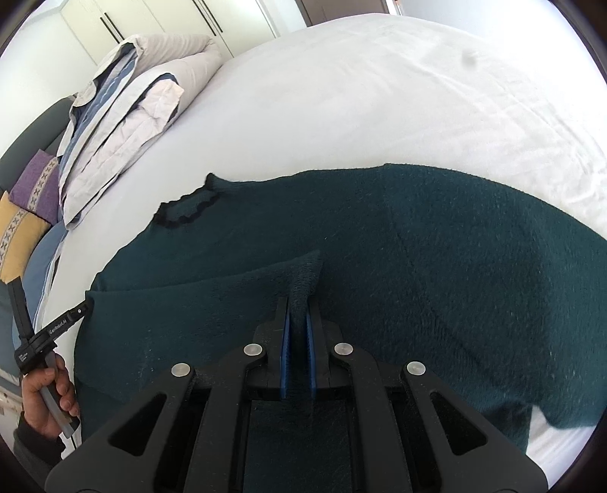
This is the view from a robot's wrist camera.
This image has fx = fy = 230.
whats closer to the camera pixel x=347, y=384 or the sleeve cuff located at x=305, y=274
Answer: Pixel x=347, y=384
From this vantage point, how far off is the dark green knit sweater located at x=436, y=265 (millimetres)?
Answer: ~111mm
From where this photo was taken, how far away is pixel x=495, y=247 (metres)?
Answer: ~0.101m
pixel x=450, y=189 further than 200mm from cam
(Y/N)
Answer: N
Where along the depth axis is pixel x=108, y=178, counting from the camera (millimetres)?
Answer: ~413mm
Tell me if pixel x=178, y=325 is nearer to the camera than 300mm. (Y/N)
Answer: Y
